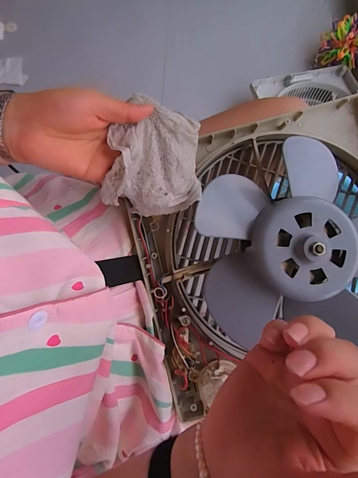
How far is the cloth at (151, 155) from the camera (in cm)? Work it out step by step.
Opposite edges: (146, 96), (146, 217)
Physical size: about 12.4 cm
Apparent size = 217 - 96 = 121 px
Focal length: about 280 px
Distance from the camera = focal length * physical size / apparent size = 280 * 12.4 / 121 = 28.7 cm
